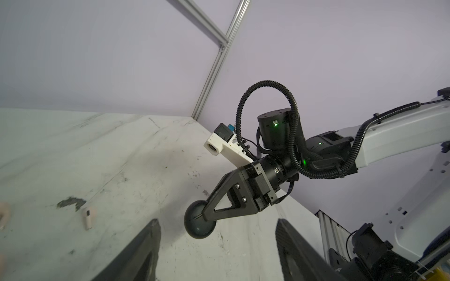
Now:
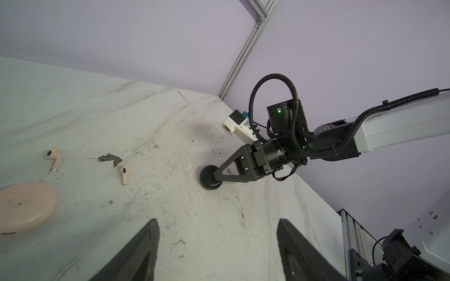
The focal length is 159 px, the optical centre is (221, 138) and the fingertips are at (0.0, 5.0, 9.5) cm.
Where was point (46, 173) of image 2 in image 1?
out of view
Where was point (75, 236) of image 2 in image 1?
out of view
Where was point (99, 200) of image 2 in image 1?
[58, 253]
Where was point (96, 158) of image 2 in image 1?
[55, 205]
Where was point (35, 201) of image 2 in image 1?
out of view
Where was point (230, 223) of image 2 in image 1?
[209, 248]
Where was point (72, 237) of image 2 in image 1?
out of view
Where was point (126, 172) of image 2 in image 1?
[90, 214]
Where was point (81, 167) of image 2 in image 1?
[36, 218]
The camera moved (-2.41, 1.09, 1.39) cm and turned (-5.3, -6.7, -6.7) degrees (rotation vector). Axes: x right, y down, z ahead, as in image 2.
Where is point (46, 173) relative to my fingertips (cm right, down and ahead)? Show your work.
In image 1: out of view, so can't triangulate
Estimated depth ≈ 19.9 cm
Right of the camera ≈ -22.1 cm
Down from the camera ≈ 4.1 cm
From the fingertips = (right, down, depth) − fingertips = (-22.1, 4.1, 19.9) − (0.0, 5.0, 9.5) = (-22.1, -0.9, 10.4) cm
Would closing now pinch that exact spot? no
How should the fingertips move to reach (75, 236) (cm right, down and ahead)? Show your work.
In image 1: out of view, so can't triangulate
Estimated depth ≈ 17.2 cm
Right of the camera ≈ -15.9 cm
Down from the camera ≈ 10.1 cm
From the fingertips = (right, down, depth) − fingertips = (-15.9, 10.1, 17.2) − (0.0, 5.0, 9.5) = (-15.9, 5.1, 7.7) cm
Would closing now pinch that exact spot? no
